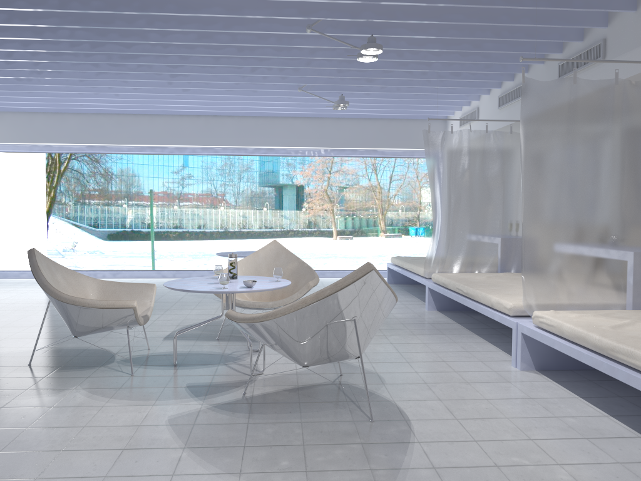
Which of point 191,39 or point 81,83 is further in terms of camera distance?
point 81,83

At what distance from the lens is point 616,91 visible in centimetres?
354

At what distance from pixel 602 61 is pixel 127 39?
3699mm

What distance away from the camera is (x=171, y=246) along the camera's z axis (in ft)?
33.1

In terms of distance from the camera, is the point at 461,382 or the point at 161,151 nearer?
the point at 461,382

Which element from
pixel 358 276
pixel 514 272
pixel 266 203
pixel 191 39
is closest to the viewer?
pixel 358 276

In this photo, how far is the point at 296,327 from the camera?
8.74 ft

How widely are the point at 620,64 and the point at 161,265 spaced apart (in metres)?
8.05

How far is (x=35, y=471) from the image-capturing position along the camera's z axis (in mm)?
2112

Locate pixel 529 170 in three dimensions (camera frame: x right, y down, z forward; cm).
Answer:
(133, -45, 351)

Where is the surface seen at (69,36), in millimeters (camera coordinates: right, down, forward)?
(-2128, -1730, 4713)

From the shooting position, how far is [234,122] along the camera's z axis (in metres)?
8.31

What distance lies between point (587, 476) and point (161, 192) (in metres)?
9.00

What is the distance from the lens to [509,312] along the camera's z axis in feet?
12.2

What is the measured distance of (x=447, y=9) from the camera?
4231mm

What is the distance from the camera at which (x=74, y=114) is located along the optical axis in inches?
321

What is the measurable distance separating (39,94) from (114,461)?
6215mm

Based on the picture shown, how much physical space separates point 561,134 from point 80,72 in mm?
5013

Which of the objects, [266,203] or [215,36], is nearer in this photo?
[215,36]

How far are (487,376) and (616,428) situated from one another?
890mm

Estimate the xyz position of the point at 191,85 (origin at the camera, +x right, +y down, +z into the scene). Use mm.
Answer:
(-1516, -1817, 6509)

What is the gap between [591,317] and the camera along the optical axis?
125 inches

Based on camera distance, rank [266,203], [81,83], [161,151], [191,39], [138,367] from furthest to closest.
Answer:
[266,203], [161,151], [81,83], [191,39], [138,367]
